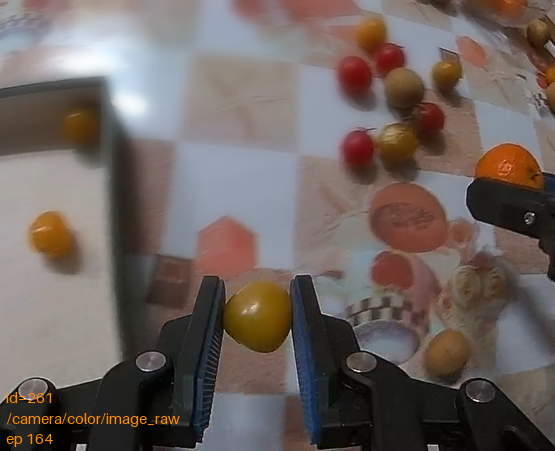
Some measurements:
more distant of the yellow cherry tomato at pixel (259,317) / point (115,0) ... point (115,0)
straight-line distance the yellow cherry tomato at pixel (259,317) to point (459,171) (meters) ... 0.181
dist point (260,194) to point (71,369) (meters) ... 0.130
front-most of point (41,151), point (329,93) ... point (41,151)
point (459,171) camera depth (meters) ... 0.229
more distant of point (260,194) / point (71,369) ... point (260,194)
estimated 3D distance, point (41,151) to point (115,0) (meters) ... 0.121
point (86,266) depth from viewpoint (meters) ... 0.173
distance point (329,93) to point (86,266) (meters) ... 0.168
